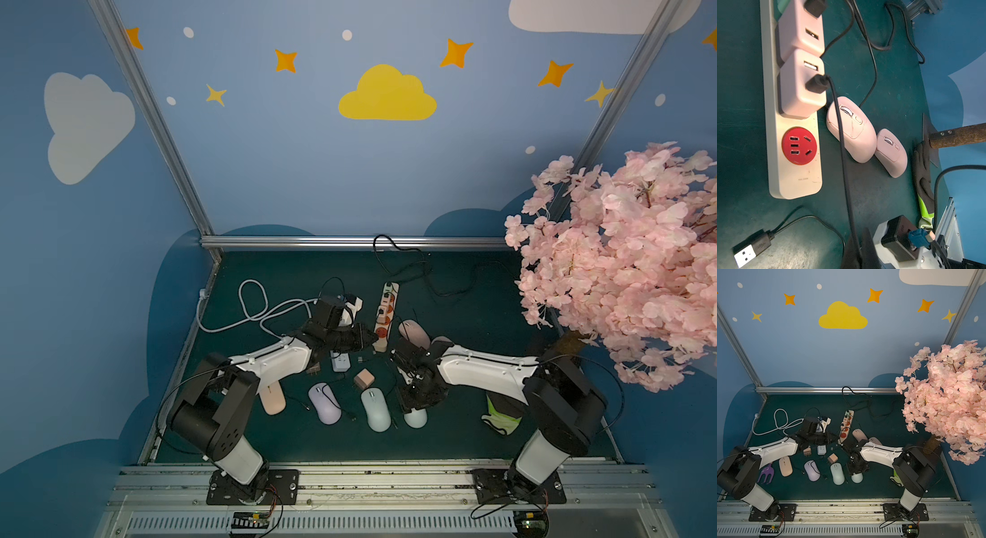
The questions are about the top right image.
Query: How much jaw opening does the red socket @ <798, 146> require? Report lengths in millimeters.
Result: The red socket @ <798, 146>: about 32 millimeters.
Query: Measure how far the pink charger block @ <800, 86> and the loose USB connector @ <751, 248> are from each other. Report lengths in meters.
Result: They're about 0.139 meters apart.
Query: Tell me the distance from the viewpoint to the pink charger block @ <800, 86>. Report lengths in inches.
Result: Somewhere near 4.4 inches.
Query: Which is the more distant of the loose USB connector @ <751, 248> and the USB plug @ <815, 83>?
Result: I'd go with the loose USB connector.
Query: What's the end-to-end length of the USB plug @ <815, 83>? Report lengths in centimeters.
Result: Best guess, 1.8 centimeters.
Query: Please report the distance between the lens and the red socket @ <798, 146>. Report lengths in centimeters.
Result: It's about 14.8 centimeters away.
